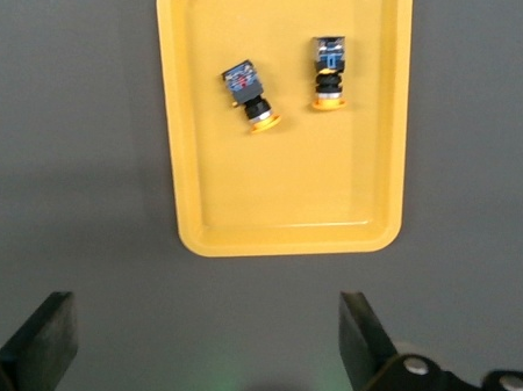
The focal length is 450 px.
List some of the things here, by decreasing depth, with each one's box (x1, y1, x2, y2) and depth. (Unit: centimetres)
- small toy figure: [222, 60, 281, 133]; 48.5 cm
- small toy figure: [313, 37, 346, 110]; 46.7 cm

